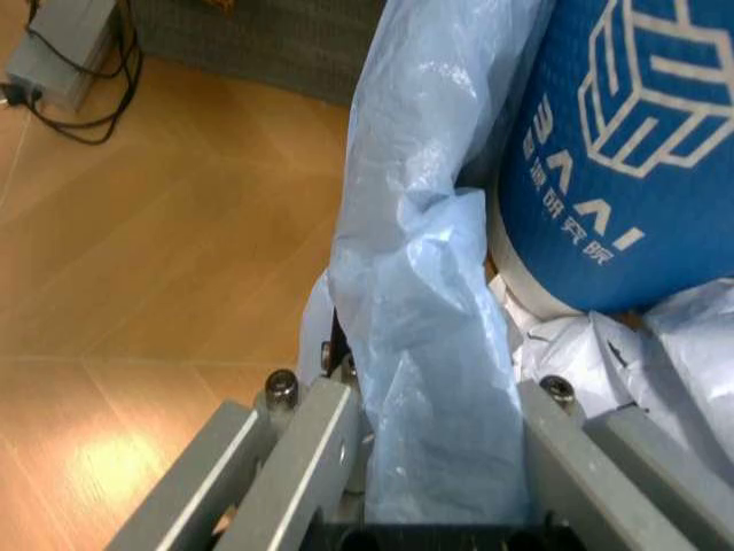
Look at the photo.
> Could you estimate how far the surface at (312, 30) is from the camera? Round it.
38 inches
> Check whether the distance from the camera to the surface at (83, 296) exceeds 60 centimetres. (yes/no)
yes
